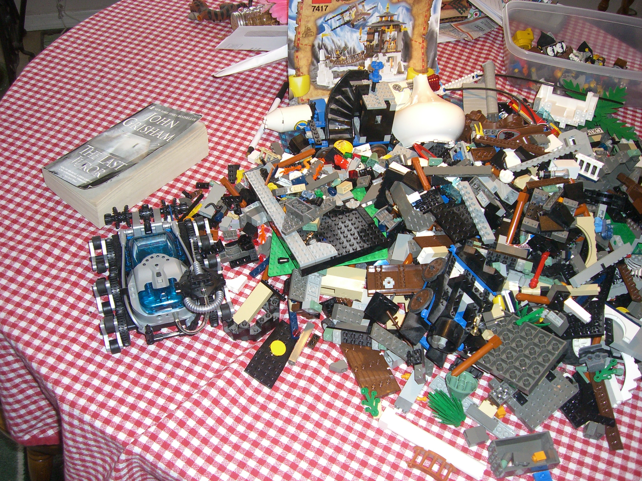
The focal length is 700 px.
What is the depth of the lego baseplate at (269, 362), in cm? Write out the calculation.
Edge pixels: (289, 325), (255, 379)
Physical size ~ 6.4 cm
Size in pixels = sqrt((289 - 255)**2 + (379 - 325)**2) = 64 px
Distance from the camera = focal length * physical size / size in pixels = 700 * 6.4 / 64 = 70.0 cm
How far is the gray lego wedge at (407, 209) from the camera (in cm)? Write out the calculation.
Edge pixels: (389, 188), (427, 229)
Physical size ~ 6.1 cm
Size in pixels = sqrt((427 - 389)**2 + (229 - 188)**2) = 56 px
Distance from the camera = focal length * physical size / size in pixels = 700 * 6.1 / 56 = 76.2 cm
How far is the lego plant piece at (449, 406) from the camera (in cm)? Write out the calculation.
Edge pixels: (429, 406), (462, 406)
Physical size ~ 3.2 cm
Size in pixels = 462 - 429 = 33 px
Distance from the camera = focal length * physical size / size in pixels = 700 * 3.2 / 33 = 67.9 cm
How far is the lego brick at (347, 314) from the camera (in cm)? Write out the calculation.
Edge pixels: (332, 310), (363, 317)
Physical size ~ 3.3 cm
Size in pixels = sqrt((363 - 332)**2 + (317 - 310)**2) = 32 px
Distance from the camera = focal length * physical size / size in pixels = 700 * 3.3 / 32 = 72.2 cm
